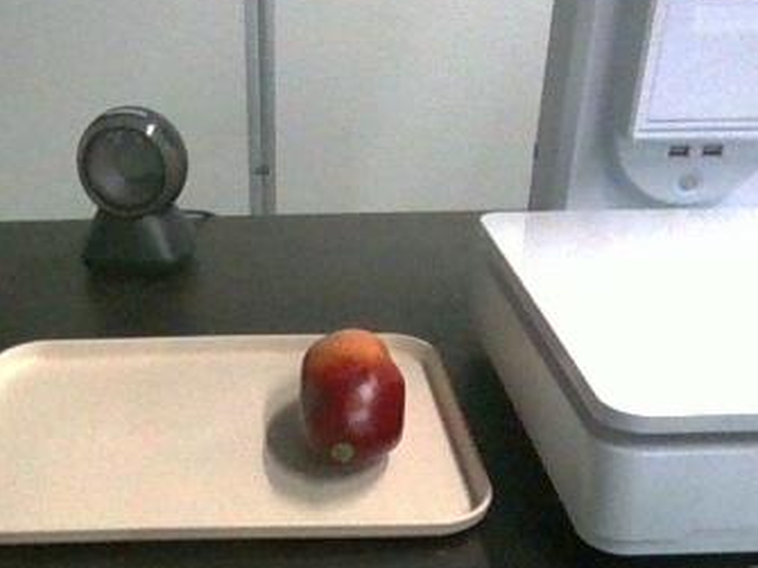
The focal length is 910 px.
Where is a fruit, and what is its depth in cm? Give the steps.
Pixel: (349, 397)
Opposite edges: (299, 398), (406, 398)
Size in pixels = 406 − 299 = 107 px
Actual size ≈ 5.8 cm
Distance from the camera = focal length × actual size / size in pixels = 910 × 5.8 / 107 = 49.3 cm
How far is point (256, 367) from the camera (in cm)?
61.3
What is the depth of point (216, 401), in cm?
57.5
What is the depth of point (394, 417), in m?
0.489
